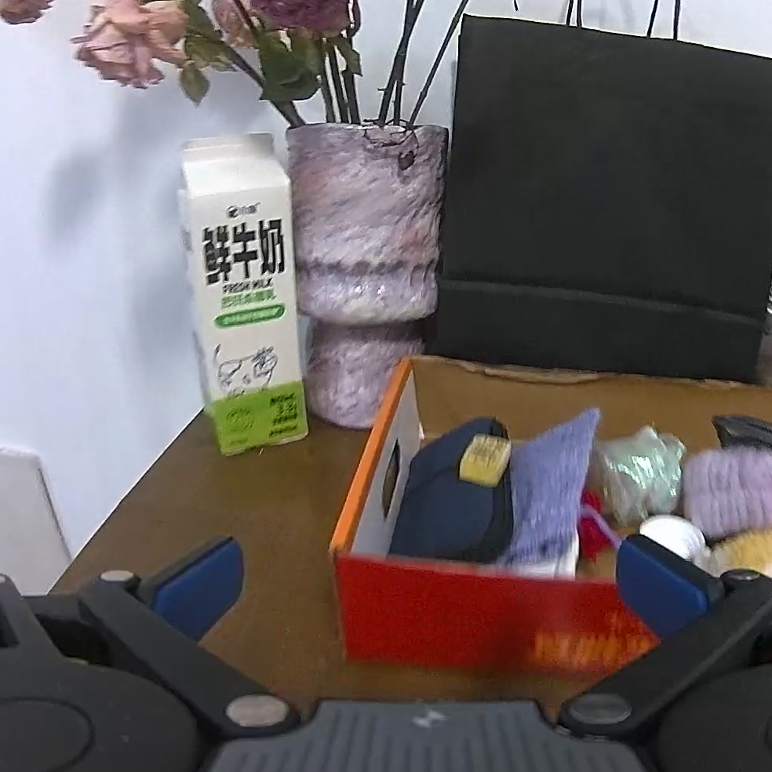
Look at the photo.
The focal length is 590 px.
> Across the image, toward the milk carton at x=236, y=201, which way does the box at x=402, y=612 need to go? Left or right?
Left
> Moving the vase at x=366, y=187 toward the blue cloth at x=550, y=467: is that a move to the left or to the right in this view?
Right
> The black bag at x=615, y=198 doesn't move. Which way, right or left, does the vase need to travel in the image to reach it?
Right
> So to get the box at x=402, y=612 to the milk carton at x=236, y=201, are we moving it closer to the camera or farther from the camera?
Farther
